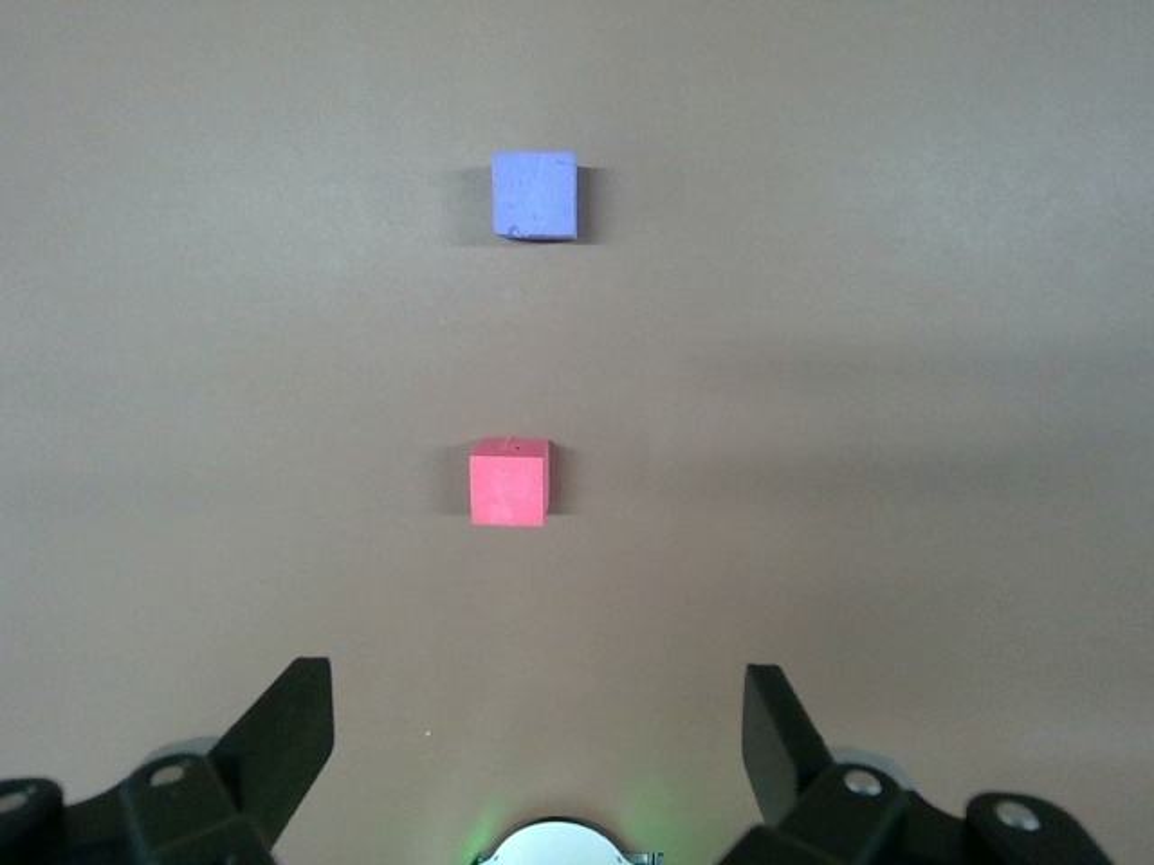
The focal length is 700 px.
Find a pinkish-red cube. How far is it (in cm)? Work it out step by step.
Pixel: (509, 483)
Edges: (469, 482), (550, 482)
Span in the image = 550 - 469 = 81 px
Physical span ≈ 6.6 cm
Distance from the camera = focal length · physical span / span in the image = 700 · 6.6 / 81 = 57.0 cm
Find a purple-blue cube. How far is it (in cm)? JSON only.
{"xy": [536, 197], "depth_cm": 51.9}
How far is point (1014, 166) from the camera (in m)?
0.559
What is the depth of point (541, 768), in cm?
69.8
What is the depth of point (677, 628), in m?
0.658
